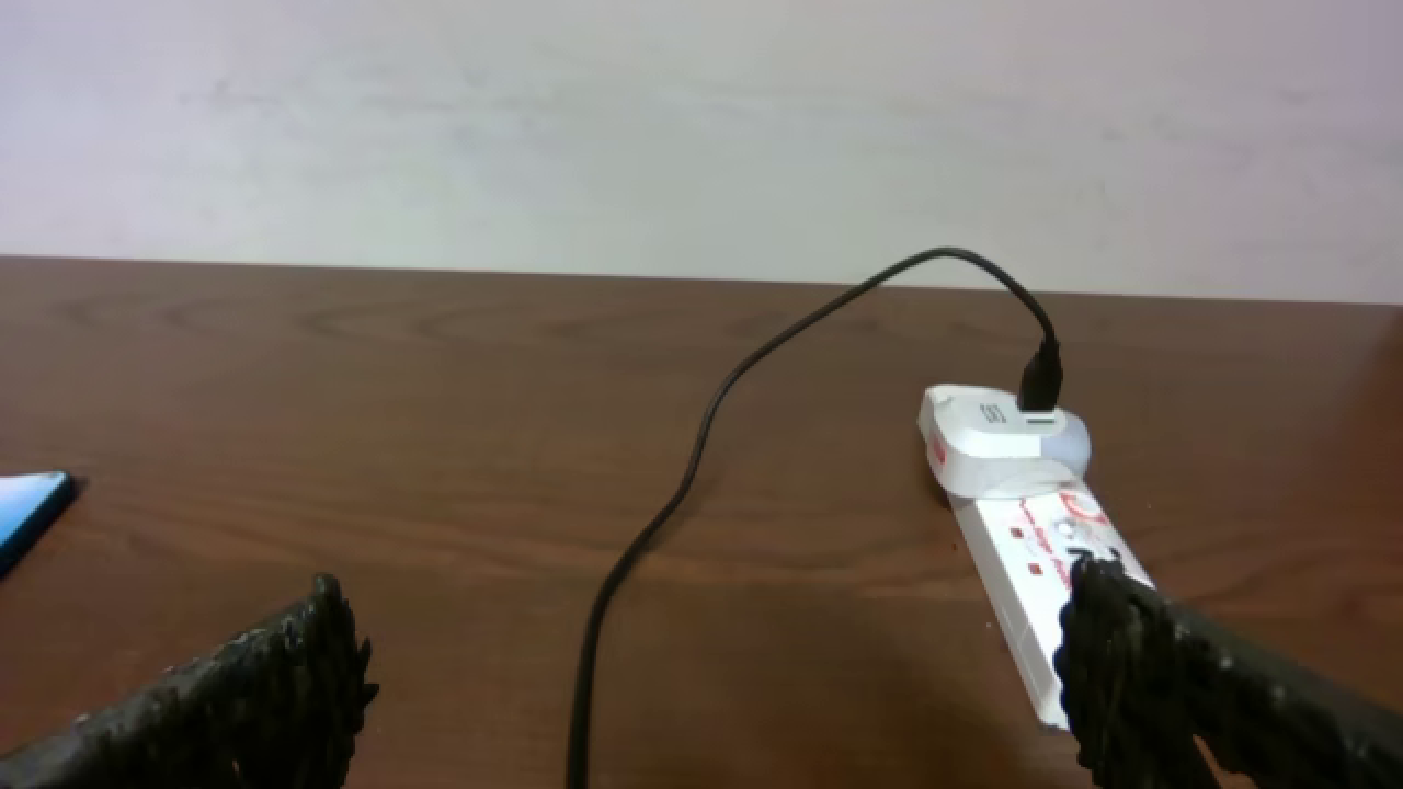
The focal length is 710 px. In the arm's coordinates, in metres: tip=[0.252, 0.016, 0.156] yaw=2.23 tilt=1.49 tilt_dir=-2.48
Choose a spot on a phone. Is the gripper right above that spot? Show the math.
Phone: pixel (36, 494)
Going straight down, the gripper lands: below the picture
Gap right in the picture ≈ -0.332 m
Gap up in the picture ≈ 0.216 m
Picture right, in the arm's axes = (cos(yaw), sin(yaw)) = (cos(2.23), sin(2.23)) = (-0.612, 0.790)
Picture up, in the arm's axes = (-sin(yaw), cos(yaw)) = (-0.790, -0.612)
Move = gap right * picture right + gap up * picture up = -0.332 * (-0.612, 0.790) + 0.216 * (-0.790, -0.612) = (0.033, -0.394) m
New position = tip + move = (0.252, 0.016) + (0.033, -0.394) = (0.285, -0.378) m
Distance to move = sqrt(0.033^2 + (-0.394)^2) = 0.395 m
Lined up (within 0.02 m)? 0.395 >= 0.02, so no
